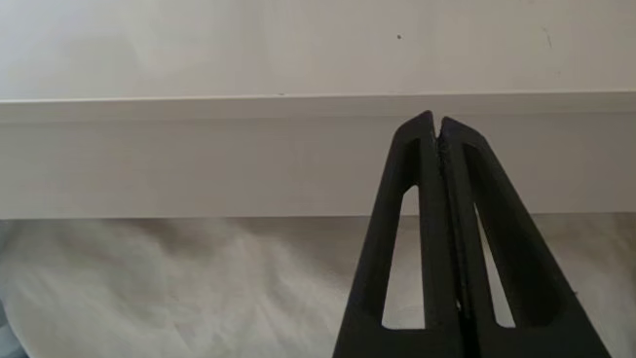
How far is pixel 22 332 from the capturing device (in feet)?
2.349

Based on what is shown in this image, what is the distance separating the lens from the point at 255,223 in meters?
0.643

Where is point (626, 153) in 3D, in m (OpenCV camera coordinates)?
(0.177, -0.015, 0.344)

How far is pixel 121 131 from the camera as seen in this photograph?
1.224 feet

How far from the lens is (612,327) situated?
24.32 inches

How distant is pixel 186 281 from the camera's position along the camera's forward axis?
2.207ft

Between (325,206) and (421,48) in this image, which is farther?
(325,206)

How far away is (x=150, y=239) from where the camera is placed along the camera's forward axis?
0.687m

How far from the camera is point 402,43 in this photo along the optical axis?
366 millimetres

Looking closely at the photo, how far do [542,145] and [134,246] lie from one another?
0.481 meters

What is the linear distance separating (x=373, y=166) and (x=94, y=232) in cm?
43.3

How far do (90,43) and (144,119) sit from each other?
0.077m

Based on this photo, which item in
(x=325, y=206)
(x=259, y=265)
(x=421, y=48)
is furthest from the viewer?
(x=259, y=265)

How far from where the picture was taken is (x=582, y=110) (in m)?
0.325

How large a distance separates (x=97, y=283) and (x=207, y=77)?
1.347ft

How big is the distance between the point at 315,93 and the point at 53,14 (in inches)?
8.14

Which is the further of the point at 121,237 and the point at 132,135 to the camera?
the point at 121,237

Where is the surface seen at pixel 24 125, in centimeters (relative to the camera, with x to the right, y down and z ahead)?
(-16.5, -3.0, 37.6)

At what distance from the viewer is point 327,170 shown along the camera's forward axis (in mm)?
379

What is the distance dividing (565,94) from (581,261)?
345 mm

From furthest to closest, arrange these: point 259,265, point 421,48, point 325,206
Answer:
1. point 259,265
2. point 325,206
3. point 421,48

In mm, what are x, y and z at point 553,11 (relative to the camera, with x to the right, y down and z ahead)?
(146, -104, 375)

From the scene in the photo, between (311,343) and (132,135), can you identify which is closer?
(132,135)
